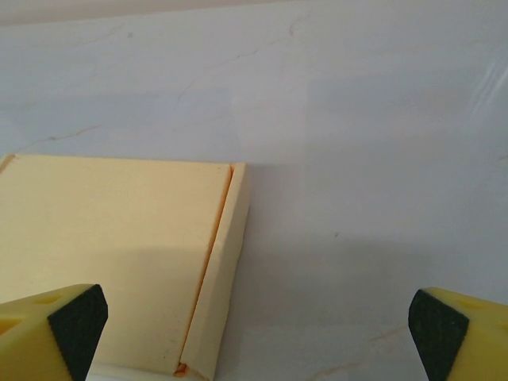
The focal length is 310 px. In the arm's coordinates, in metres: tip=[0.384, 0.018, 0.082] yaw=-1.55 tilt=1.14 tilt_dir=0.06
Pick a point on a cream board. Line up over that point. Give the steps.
Cream board: pixel (148, 229)
Where the gripper would land: (269, 350)
Offset right in the image ~ -0.054 m
Offset up in the image ~ 0.044 m
Image right, in the arm's axes = (cos(yaw), sin(yaw)) = (cos(-1.55), sin(-1.55)) = (0.021, -1.000)
Image up, in the arm's axes = (-sin(yaw), cos(yaw)) = (1.000, 0.021)
Move = offset right * image right + offset up * image up = -0.054 * (0.021, -1.000) + 0.044 * (1.000, 0.021) = (0.043, 0.055) m
Target = tip + move = (0.384, 0.018) + (0.043, 0.055) = (0.427, 0.073) m
Distance to move = sqrt(0.043**2 + 0.055**2) = 0.070 m
Lined up before moving (within 0.02 m)? 0.070 >= 0.02, so no
